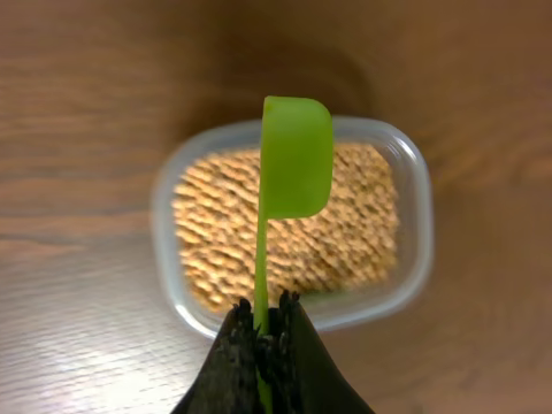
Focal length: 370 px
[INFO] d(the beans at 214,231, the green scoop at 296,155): 9.8 cm
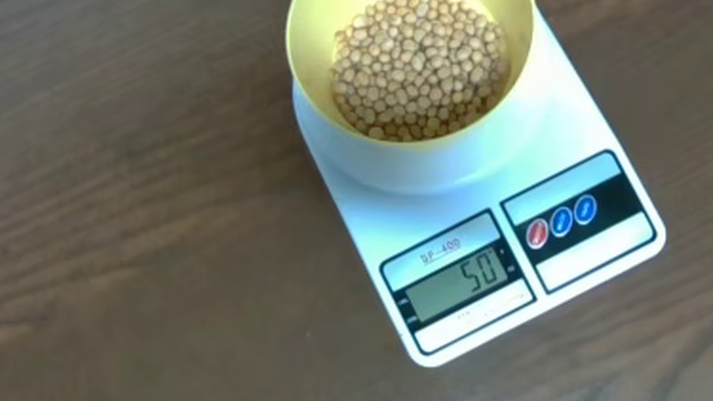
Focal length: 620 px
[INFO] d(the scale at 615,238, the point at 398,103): 13.4 cm
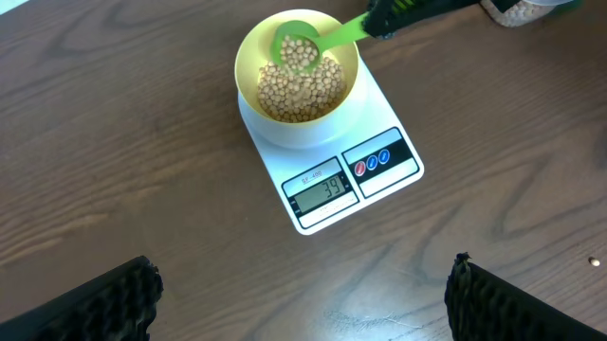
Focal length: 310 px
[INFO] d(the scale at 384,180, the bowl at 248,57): 18.9 cm
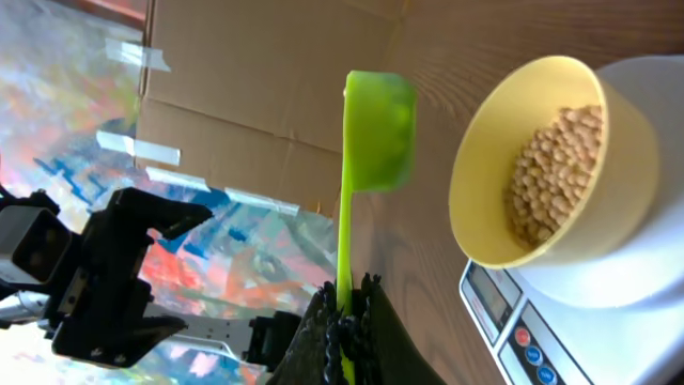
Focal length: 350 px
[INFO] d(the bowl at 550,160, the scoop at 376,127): 15.4 cm
